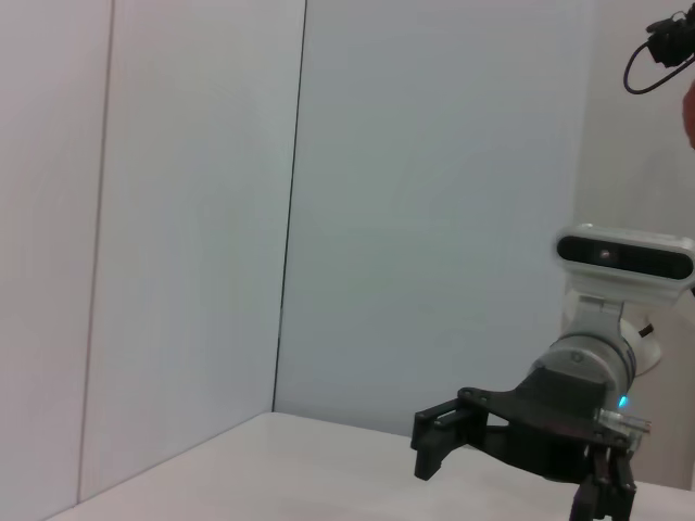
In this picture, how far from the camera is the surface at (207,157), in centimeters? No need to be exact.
74
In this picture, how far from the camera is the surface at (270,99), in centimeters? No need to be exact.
87
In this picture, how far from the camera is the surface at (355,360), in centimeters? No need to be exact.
93
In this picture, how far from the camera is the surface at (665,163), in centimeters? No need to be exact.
147
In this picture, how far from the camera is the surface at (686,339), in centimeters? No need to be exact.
147
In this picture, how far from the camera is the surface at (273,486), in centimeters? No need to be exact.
69
